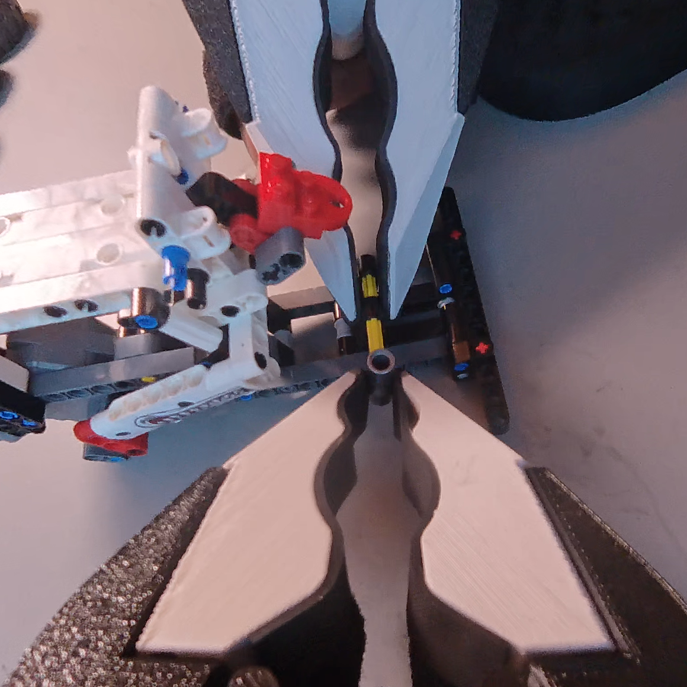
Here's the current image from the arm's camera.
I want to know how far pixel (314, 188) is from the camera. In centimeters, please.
Around 13.2 centimeters.
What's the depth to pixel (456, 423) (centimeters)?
Around 10.7 centimeters.
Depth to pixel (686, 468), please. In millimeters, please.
Around 132 millimeters.
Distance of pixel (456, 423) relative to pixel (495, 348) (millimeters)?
Around 74 millimeters.
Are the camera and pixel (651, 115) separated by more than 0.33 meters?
Nope.
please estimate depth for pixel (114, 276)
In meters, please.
Around 0.128 meters.
